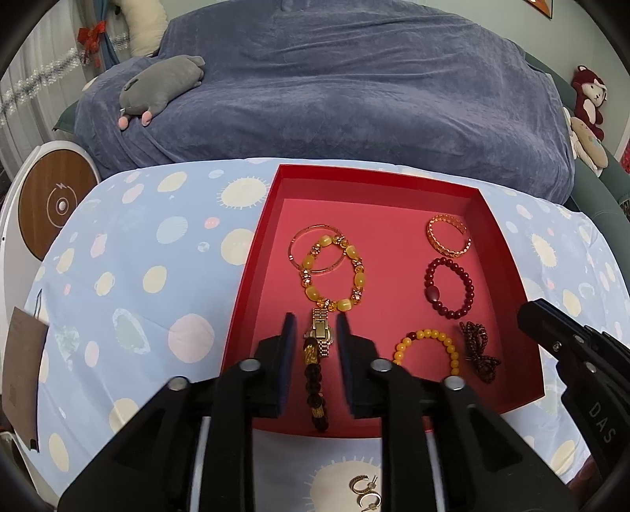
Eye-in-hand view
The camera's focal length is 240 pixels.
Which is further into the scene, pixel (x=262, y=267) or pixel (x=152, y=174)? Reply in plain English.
Between pixel (x=262, y=267) and pixel (x=152, y=174), the more distant from the lens is pixel (x=152, y=174).

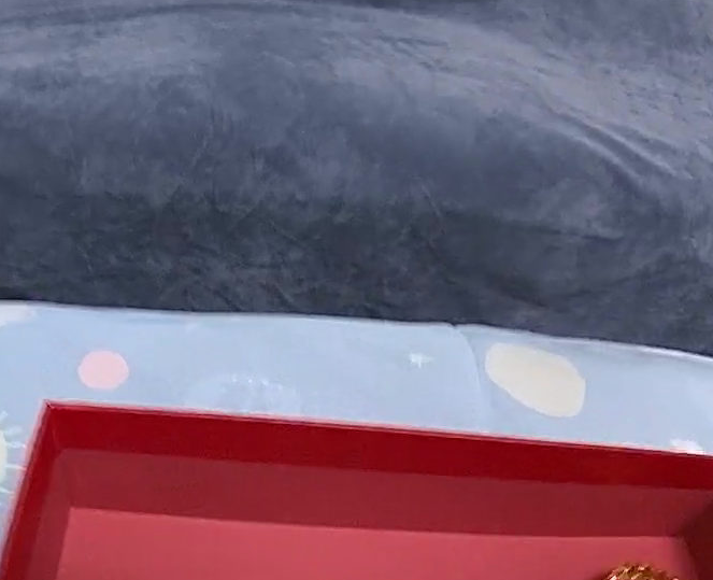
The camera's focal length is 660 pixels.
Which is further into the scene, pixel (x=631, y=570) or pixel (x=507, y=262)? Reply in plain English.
Between pixel (x=631, y=570) and pixel (x=507, y=262), the more distant from the lens is pixel (x=507, y=262).

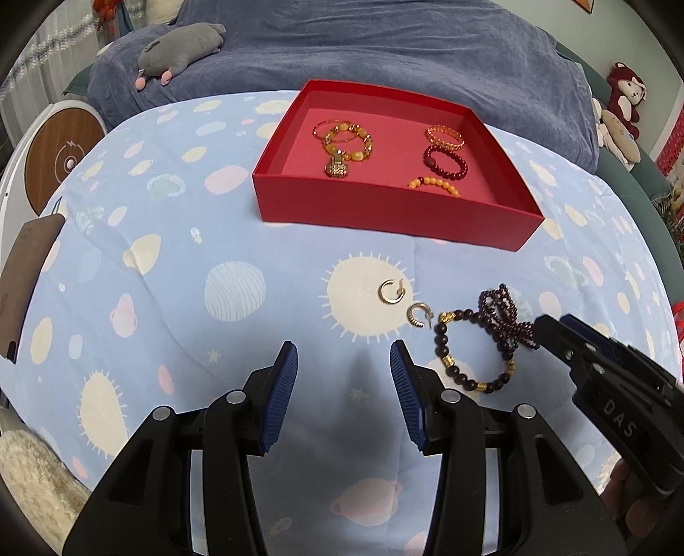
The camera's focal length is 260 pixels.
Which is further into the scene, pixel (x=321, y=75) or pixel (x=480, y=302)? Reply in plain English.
Between pixel (x=321, y=75) and pixel (x=480, y=302), the more distant from the lens is pixel (x=321, y=75).

